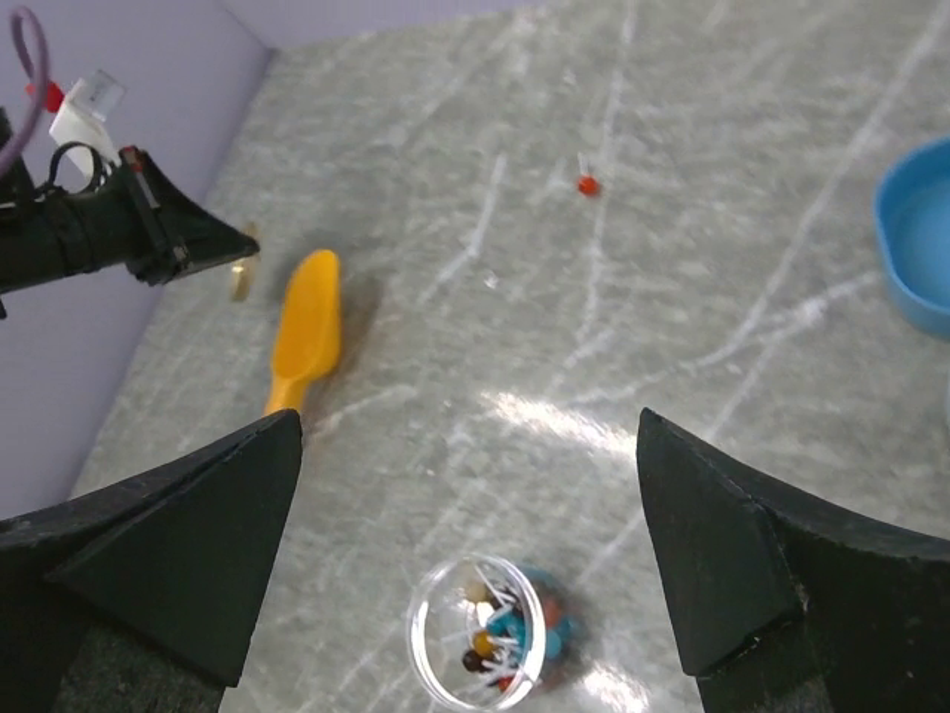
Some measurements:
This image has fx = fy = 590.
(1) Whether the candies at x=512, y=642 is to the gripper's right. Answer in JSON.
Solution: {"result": true}
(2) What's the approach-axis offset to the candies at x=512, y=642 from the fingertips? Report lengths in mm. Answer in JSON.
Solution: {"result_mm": 8}
